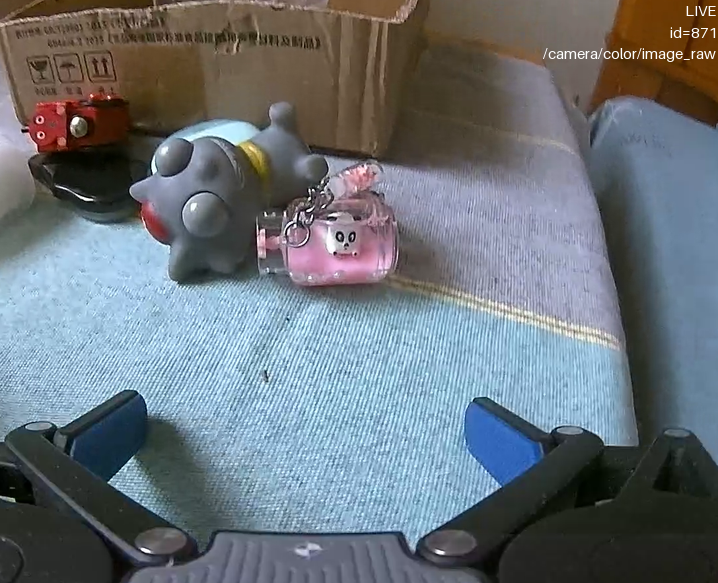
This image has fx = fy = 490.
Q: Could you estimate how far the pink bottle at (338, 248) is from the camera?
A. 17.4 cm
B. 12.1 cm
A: A
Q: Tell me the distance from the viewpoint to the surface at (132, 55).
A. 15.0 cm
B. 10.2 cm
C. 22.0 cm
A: C
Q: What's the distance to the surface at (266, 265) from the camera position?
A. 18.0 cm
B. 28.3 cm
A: A
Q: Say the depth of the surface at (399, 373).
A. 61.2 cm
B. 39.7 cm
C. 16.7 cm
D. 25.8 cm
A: C
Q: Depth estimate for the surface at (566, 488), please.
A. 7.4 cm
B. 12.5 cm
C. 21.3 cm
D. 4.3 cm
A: A
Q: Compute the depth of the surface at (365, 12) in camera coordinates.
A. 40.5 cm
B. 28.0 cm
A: A
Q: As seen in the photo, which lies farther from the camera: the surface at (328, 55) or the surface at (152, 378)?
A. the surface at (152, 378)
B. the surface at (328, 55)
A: B
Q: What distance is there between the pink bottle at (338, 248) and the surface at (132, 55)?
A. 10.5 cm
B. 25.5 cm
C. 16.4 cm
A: C
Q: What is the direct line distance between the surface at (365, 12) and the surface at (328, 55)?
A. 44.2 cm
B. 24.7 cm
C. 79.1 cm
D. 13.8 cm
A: B
